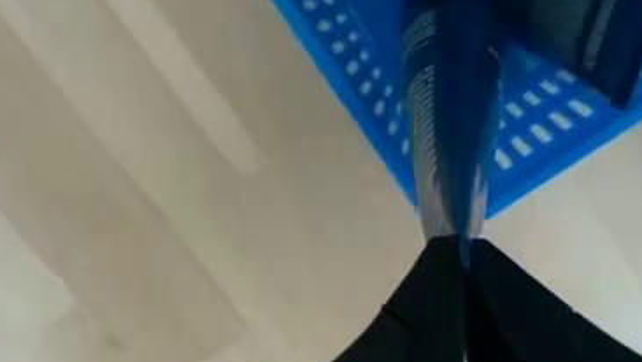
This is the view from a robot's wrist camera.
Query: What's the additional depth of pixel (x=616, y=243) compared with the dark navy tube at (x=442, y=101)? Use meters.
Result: about 0.097 m
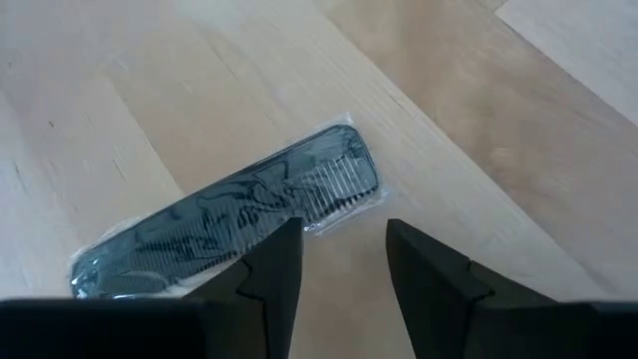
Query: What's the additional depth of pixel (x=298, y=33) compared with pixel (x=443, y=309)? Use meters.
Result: about 0.070 m
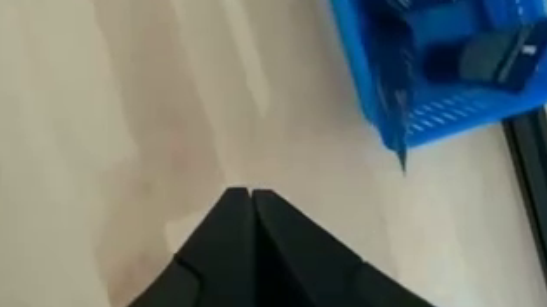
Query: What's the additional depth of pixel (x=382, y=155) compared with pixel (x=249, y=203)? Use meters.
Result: about 0.291 m
